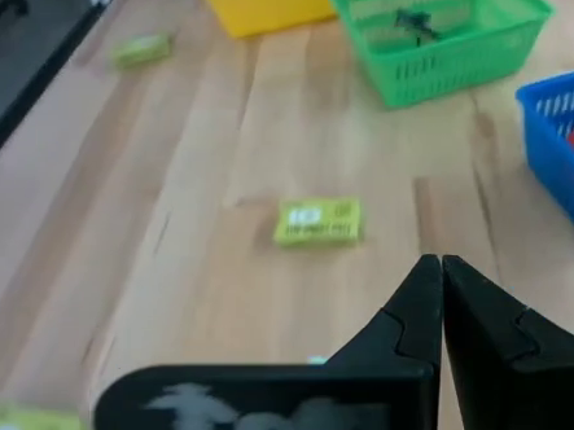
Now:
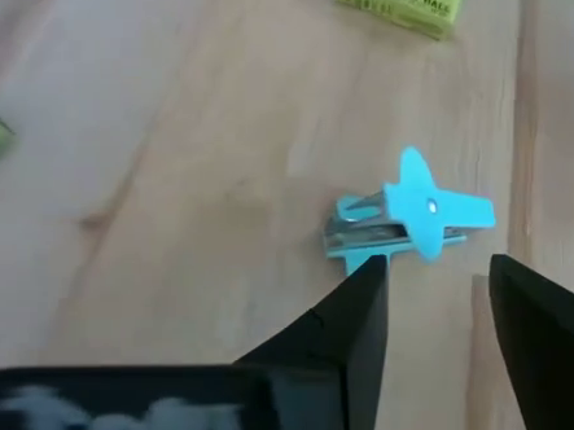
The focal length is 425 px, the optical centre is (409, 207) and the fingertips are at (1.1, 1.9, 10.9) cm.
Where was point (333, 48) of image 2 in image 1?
[284, 281]
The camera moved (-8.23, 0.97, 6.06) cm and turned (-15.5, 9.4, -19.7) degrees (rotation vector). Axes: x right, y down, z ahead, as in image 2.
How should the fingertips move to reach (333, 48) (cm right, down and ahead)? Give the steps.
Same point in image 1: (284, 281)
Lens distortion: small
Without the rotation = (284, 281) rotated by (15.5, -9.4, 19.7) degrees = (205, 106)
Disparity in x = 205 - 333 = -128 px
Pixels from centre = 205 - 409 = -204 px
Depth = (focal length × move right - pixels from centre × move ahead) / disparity = (425 × (-8.23) - (-204) × 6.06) / (-128) = (-3497.75 - (-1236.24)) / (-128) = -2261.51 / (-128) = 17.7 cm
Right of the camera = (x - centre x) × depth / focal length = (333 - 409) × 17.7 / 425 = -3.2 cm
Down from the camera = (y - centre y) × depth / focal length = (48 - 207) × 17.7 / 425 = -6.6 cm
From the fingertips = (right, down, depth) - fingertips = (-3.2, -6.6, 17.7) - (1.1, 1.9, 10.9) = (-4.3, -8.5, 6.8) cm
Between the fingers? no
